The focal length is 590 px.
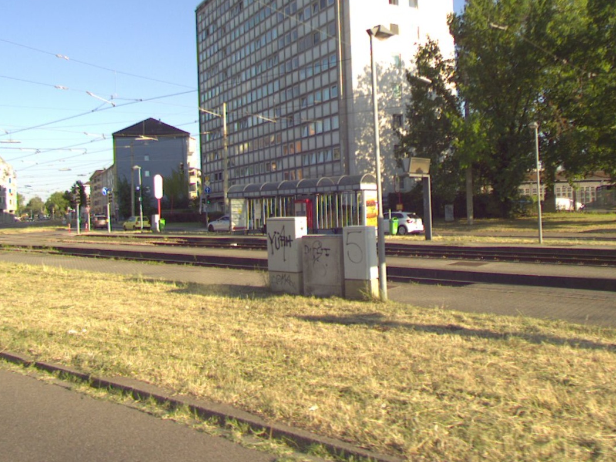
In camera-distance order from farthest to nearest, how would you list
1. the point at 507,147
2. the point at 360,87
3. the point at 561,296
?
the point at 360,87 → the point at 507,147 → the point at 561,296

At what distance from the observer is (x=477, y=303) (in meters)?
9.51

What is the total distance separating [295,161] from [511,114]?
2642cm

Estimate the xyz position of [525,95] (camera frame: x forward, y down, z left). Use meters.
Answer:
(36.64, -8.25, -13.59)

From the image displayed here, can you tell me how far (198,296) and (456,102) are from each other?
34.8m

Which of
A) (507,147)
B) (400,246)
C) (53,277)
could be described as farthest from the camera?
(507,147)

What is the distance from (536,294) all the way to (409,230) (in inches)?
936

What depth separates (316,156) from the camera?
2319 inches

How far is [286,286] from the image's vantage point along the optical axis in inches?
427

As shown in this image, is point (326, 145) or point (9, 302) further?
point (326, 145)

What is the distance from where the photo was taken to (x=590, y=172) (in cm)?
3605

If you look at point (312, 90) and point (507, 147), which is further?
point (312, 90)

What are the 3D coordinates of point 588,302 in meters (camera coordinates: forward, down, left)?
(9.33, 1.07, -4.38)

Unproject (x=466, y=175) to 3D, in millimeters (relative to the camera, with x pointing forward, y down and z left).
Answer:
(39622, -3680, -10705)

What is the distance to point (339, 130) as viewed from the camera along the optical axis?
54735mm

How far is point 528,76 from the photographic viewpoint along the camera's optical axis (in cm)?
3626

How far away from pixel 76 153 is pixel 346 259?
31753 mm

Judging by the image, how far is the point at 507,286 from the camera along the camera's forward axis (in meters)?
12.6

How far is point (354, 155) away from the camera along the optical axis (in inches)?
2129

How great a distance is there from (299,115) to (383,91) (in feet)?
32.3

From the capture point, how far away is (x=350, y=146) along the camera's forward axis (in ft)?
179

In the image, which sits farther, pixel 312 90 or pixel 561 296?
pixel 312 90

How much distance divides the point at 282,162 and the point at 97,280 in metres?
52.0
